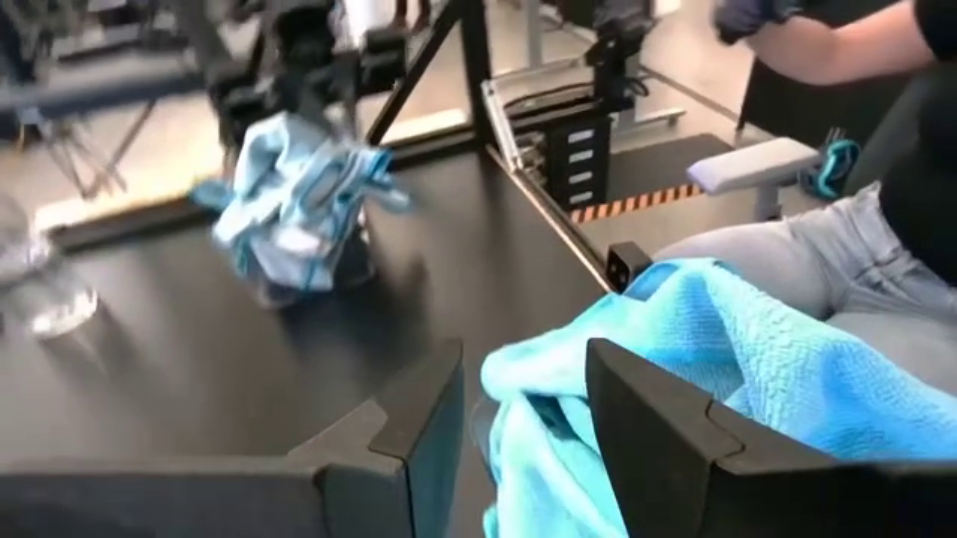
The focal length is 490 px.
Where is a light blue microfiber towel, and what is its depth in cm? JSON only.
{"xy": [310, 172], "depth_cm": 50.2}
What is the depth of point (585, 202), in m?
0.962
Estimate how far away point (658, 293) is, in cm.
19.5
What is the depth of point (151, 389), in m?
0.489
